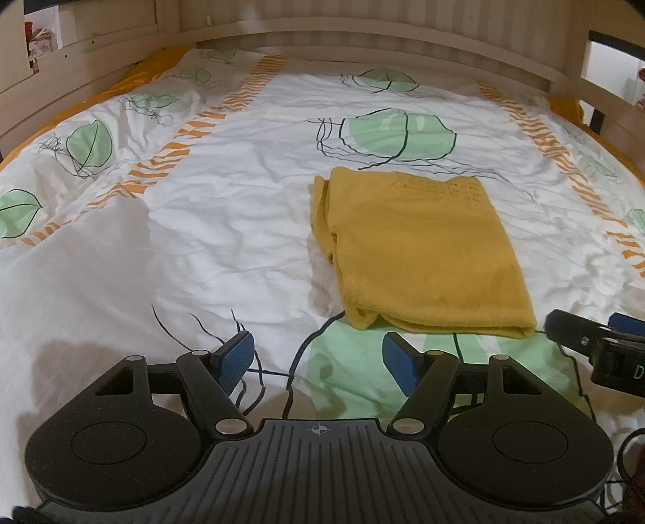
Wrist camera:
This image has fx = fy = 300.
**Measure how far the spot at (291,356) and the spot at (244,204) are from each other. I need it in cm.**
About 20.5 centimetres apart.

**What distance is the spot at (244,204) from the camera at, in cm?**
It's roughly 34.0 centimetres from the lens.

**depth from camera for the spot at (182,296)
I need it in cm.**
Around 22.2 centimetres.

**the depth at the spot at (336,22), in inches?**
The camera is 34.8 inches from the spot at (336,22).

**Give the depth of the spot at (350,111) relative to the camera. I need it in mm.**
About 571 millimetres.

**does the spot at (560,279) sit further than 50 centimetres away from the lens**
no

